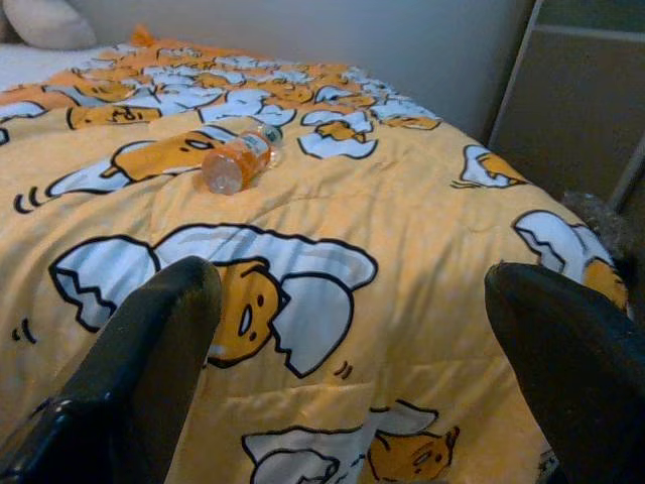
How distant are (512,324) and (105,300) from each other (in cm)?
37.7

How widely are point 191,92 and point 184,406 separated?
34.64 inches

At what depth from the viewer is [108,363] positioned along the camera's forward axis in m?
0.06

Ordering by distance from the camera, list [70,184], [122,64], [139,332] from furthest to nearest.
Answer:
[122,64], [70,184], [139,332]

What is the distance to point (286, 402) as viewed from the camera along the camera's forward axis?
0.45 m

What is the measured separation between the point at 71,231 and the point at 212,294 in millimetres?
366

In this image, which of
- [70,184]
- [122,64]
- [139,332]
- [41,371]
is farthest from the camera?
[122,64]

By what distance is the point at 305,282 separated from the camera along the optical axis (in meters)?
0.42

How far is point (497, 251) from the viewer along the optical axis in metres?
0.48

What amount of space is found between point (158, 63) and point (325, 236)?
0.94 metres

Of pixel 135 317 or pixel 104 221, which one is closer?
pixel 135 317

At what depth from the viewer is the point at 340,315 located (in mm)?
431

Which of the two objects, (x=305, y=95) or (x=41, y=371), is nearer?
(x=41, y=371)

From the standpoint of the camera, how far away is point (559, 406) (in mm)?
76

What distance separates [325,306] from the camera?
1.401ft

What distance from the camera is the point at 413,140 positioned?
0.68 m

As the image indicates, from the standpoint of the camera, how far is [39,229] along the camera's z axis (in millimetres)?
387

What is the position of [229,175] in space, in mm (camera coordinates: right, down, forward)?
(-107, -73, 469)

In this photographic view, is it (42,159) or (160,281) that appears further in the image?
(42,159)

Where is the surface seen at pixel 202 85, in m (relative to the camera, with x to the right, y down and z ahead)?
(-0.275, -0.351, 0.927)

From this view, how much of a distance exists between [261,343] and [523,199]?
0.40 metres

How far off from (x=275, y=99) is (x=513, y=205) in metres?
0.52

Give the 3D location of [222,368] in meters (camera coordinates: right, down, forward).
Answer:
(-0.102, 0.131, 0.416)
